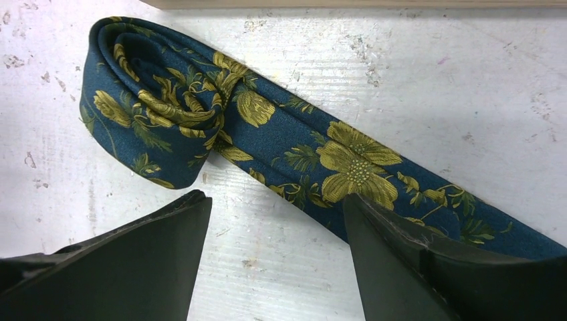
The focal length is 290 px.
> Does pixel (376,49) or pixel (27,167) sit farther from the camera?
Pixel (27,167)
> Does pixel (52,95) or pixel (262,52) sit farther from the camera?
Pixel (52,95)
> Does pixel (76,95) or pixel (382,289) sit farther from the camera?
Pixel (76,95)
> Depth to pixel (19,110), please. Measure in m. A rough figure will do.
Approx. 0.23 m
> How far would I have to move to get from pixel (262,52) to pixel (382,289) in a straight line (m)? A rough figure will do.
Approx. 0.14 m
